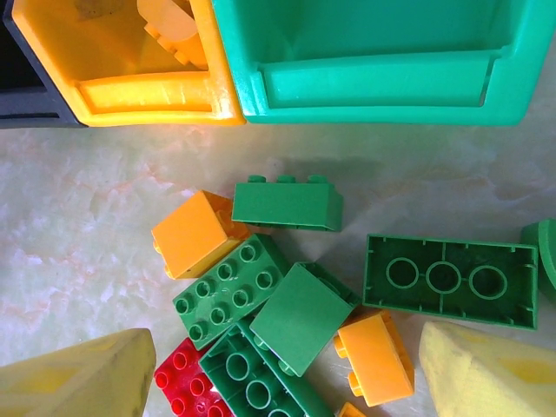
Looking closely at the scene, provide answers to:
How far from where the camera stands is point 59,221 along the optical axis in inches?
10.27

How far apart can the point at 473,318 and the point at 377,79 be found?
4.05 inches

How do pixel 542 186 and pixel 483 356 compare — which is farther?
pixel 542 186

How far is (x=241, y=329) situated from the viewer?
0.539 ft

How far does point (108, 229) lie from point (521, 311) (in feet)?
0.802

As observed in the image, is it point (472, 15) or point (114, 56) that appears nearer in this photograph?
point (472, 15)

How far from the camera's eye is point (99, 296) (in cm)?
23.5

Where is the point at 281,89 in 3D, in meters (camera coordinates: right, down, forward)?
(0.001, -0.055, 0.155)

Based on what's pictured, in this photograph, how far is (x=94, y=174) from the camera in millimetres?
254

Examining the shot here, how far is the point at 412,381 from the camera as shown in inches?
5.28

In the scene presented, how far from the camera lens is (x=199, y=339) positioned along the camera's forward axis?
0.570ft

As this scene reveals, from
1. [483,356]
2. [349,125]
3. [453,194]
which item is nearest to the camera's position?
[483,356]

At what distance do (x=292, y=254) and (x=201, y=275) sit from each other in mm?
52

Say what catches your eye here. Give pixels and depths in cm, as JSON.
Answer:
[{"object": "green bin", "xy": [374, 86], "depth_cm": 14.2}]

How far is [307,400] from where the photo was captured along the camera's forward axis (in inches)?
6.07

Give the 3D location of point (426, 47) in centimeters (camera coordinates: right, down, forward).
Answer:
(7.5, -8.3, 17.2)

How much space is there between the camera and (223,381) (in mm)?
167

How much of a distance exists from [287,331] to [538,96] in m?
0.155
